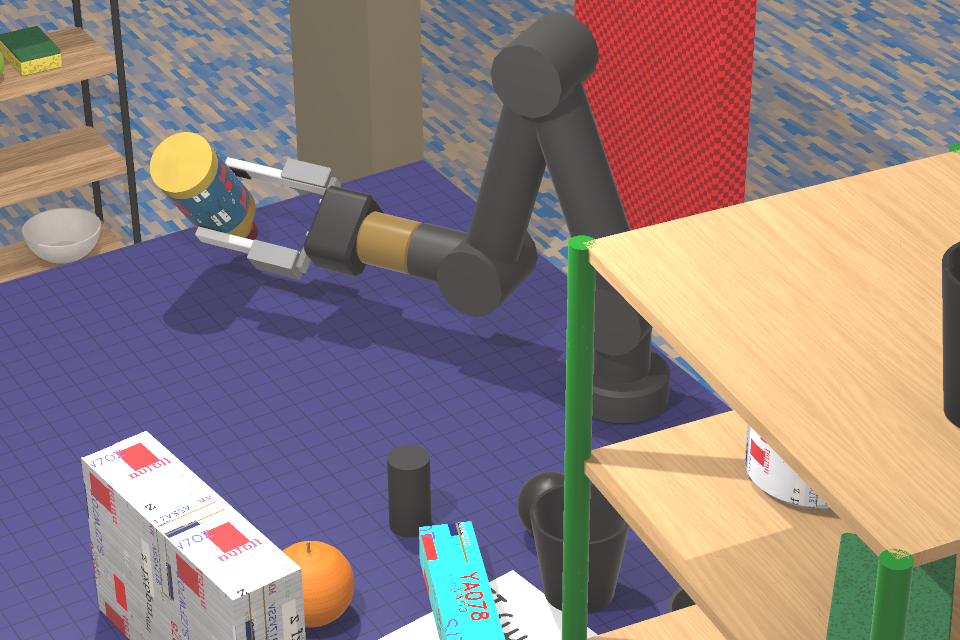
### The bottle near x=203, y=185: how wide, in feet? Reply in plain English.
Approximately 0.2 feet.

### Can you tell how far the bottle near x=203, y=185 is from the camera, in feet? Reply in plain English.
7.1 feet from the camera.

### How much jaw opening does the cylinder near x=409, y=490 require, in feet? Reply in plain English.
Just about 0.1 feet.

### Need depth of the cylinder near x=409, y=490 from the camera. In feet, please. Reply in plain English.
The camera is 6.3 feet from the cylinder near x=409, y=490.

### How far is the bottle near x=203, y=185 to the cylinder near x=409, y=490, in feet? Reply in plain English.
I get 1.3 feet.

